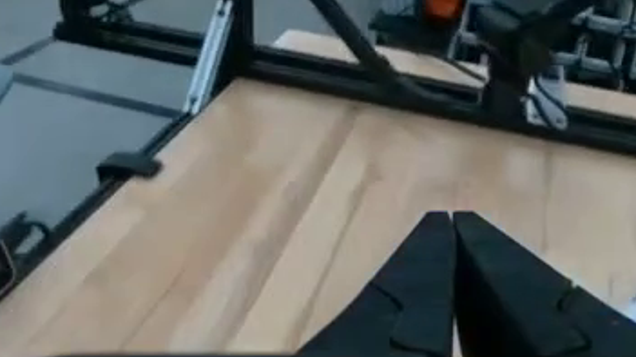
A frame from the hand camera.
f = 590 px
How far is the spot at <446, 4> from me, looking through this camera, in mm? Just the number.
2669
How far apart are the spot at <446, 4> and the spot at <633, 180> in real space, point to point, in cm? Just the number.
219.3
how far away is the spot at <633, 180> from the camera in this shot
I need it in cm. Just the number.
65.1
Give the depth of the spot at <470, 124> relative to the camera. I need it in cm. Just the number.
74.3
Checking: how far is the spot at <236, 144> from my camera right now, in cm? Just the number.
68.8
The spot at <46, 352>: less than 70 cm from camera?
Yes.
